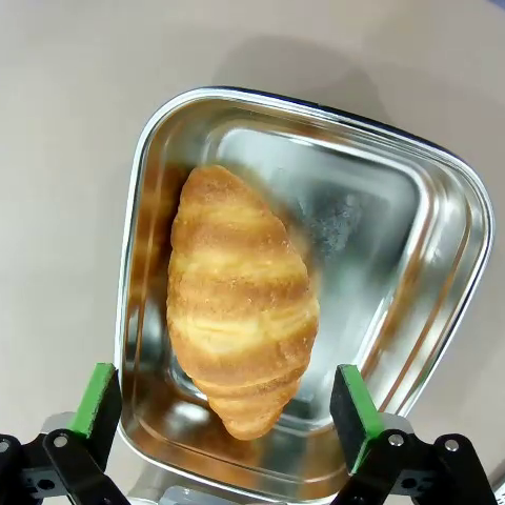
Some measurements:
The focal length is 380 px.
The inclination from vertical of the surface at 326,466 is 8 deg.
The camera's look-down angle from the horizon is 67 deg.
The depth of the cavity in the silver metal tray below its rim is 5.3 centimeters.
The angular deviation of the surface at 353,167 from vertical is 87 deg.
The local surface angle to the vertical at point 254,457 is 12 deg.
